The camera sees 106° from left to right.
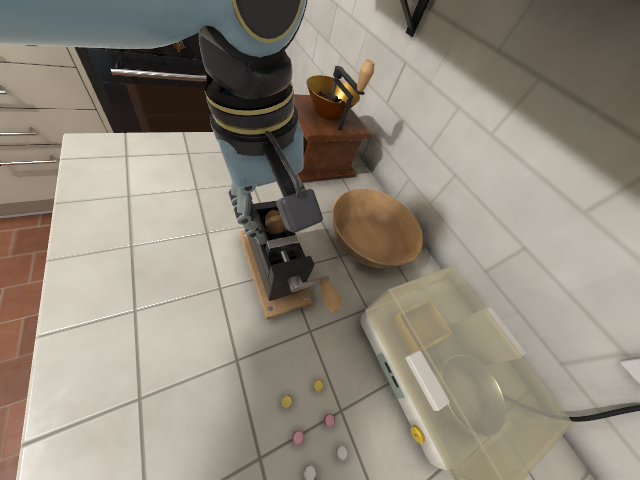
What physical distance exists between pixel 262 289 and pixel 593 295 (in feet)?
1.36

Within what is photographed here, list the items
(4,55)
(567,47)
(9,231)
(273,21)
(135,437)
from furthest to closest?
(9,231), (4,55), (567,47), (135,437), (273,21)

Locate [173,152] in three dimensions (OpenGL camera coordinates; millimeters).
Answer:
(-284, 170, -474)

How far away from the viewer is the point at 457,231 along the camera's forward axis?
1.419 feet

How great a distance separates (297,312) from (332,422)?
136 millimetres

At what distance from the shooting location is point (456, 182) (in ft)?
1.37

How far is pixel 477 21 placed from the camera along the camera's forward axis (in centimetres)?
34.3

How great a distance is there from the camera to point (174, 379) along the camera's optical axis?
0.901ft

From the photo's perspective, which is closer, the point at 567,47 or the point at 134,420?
the point at 134,420

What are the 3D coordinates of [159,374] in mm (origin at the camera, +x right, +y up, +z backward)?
(-180, -151, -274)

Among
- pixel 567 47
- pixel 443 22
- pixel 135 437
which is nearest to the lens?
pixel 135 437

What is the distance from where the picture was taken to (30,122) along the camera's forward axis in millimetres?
898

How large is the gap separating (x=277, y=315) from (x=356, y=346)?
120mm

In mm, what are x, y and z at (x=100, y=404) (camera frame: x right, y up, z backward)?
(-224, -168, -248)

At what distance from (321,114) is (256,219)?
0.984ft

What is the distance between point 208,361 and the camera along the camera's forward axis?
29.2 centimetres

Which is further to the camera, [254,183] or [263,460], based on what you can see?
[263,460]

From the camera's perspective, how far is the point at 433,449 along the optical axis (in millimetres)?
271

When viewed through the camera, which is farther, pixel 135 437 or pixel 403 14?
pixel 403 14

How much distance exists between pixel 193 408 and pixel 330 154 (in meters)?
0.45

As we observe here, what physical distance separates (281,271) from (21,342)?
134.8cm

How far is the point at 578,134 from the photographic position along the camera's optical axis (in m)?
0.28

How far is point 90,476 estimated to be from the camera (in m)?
0.22
